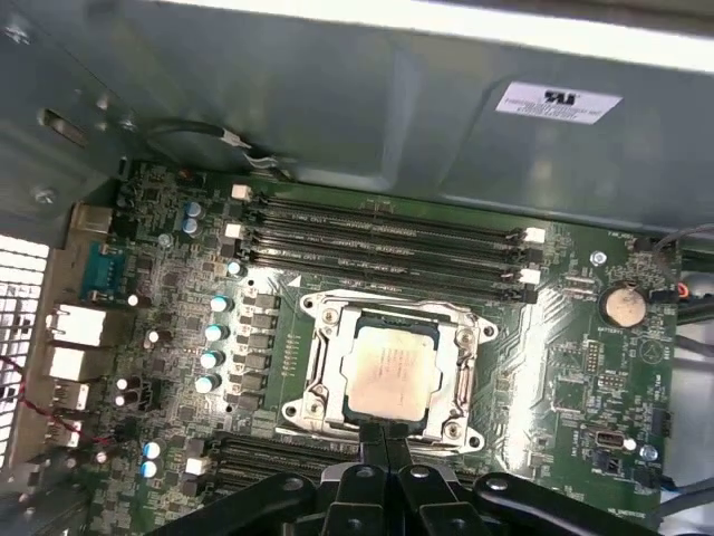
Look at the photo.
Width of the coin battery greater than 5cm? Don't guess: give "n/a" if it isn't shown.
nope
